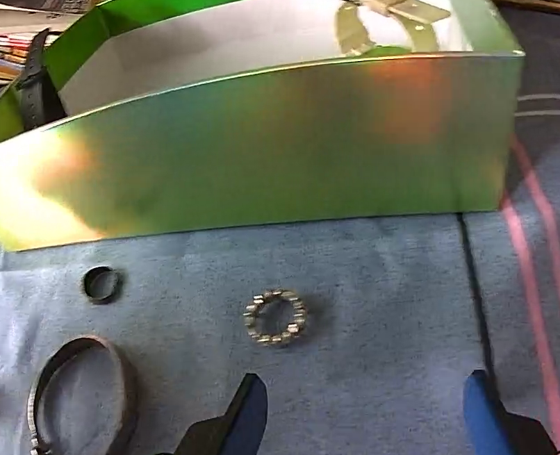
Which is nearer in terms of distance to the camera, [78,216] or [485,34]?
[485,34]

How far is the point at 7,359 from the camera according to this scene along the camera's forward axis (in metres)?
0.180

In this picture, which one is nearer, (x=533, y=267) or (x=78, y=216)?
(x=533, y=267)

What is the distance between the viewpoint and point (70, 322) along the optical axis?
7.18 inches

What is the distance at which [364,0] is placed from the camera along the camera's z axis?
19.5 centimetres

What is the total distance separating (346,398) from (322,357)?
1.7 cm

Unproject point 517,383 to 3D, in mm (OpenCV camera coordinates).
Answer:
(74, 49, 113)

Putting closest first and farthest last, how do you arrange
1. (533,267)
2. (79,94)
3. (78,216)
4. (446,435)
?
(446,435), (533,267), (78,216), (79,94)

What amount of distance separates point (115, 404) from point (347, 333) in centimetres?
9.5

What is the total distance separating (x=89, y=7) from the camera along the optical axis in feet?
1.519

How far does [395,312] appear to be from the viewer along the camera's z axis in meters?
0.143

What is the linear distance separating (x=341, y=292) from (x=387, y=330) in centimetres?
2.3

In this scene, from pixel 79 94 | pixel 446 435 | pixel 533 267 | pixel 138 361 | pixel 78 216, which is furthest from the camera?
pixel 79 94

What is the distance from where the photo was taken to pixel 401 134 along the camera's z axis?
0.450 feet

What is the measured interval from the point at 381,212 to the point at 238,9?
8.83 inches

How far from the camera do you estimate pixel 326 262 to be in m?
0.165

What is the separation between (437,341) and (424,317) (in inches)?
0.39

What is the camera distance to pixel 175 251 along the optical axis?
190 millimetres

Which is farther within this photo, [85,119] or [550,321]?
[85,119]

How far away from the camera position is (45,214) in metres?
0.196

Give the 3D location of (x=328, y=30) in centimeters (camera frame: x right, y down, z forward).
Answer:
(3.0, -14.9, 29.6)

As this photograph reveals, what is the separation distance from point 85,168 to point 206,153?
0.186 ft

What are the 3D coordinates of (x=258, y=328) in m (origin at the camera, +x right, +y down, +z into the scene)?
(-0.008, 0.036, 0.154)
